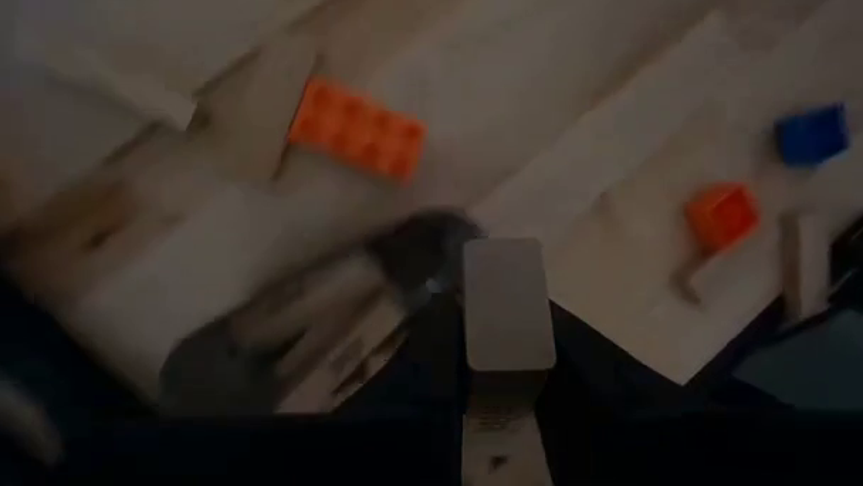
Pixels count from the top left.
**Question:** The small blue studded plastic brick near (812, 132) lands on which side, right or left, if the image is flipped side-to-side?
**Answer:** left

**Question:** If you subtract the horizontal image position of the small blue studded plastic brick near (812, 132) from that of the orange small brick near (342, 125), measured from the left edge, is the result positive?
**Answer:** no

